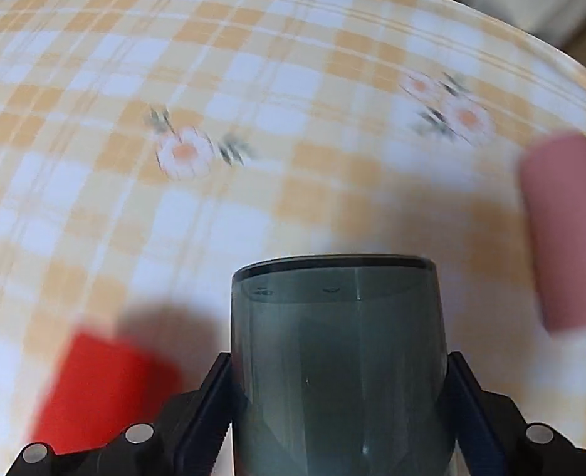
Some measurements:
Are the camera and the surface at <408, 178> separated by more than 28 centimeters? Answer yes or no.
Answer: No
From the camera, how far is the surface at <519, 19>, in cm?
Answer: 26 centimeters
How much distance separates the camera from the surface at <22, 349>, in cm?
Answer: 16 centimeters
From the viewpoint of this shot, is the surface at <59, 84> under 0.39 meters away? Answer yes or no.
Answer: Yes
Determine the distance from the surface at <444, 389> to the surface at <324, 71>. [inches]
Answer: 8 inches
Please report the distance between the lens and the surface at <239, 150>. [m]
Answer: 0.21 meters
